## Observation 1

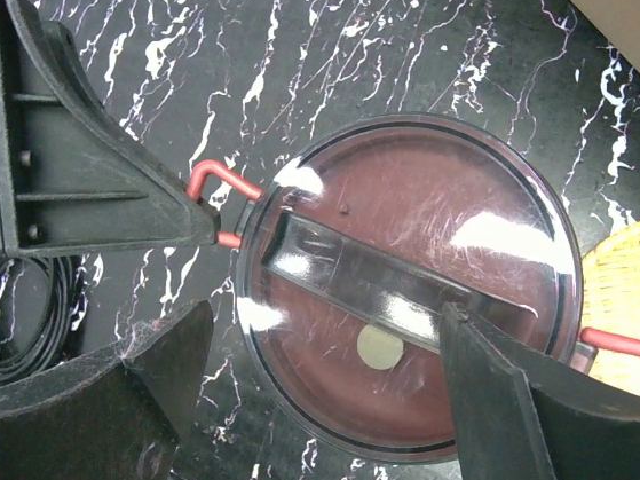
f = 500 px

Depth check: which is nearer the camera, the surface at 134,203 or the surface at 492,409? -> Closer: the surface at 492,409
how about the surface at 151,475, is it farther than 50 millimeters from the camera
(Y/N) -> Y.
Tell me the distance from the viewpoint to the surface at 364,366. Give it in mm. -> About 215 millimeters.
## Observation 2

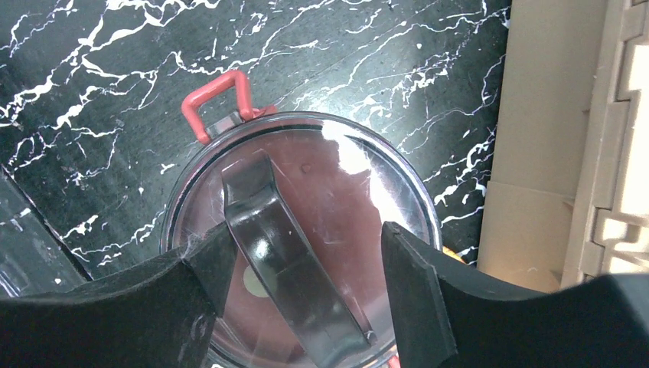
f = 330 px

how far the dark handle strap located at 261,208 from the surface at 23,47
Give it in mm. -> Roughly 346 millimeters.
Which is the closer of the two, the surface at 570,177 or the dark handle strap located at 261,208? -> It's the dark handle strap located at 261,208.
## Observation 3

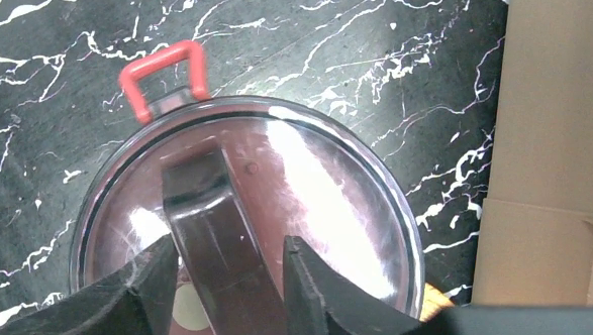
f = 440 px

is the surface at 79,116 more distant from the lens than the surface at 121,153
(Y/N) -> Y.
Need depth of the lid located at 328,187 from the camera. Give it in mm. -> I'd say 172 millimeters.
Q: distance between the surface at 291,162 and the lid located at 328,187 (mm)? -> It's about 17 millimeters.
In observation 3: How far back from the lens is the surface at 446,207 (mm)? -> 373 millimeters, roughly.
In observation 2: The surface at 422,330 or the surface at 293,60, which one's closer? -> The surface at 422,330 is the nearer one.
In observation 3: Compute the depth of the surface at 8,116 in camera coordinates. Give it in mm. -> About 325 millimeters from the camera.
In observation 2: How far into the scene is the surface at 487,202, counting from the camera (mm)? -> About 344 millimeters.
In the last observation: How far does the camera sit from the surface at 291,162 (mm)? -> I'd say 171 millimeters.
